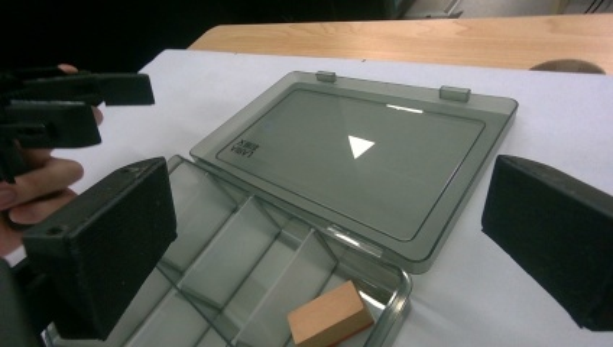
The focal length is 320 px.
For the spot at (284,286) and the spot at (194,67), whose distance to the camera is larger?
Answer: the spot at (194,67)
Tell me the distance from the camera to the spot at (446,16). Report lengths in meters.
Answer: about 1.509 m
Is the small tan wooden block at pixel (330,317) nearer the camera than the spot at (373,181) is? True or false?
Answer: true
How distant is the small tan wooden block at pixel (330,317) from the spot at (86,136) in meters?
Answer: about 0.159 m
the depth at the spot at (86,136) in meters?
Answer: about 0.171 m
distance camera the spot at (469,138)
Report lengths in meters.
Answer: about 0.202 m
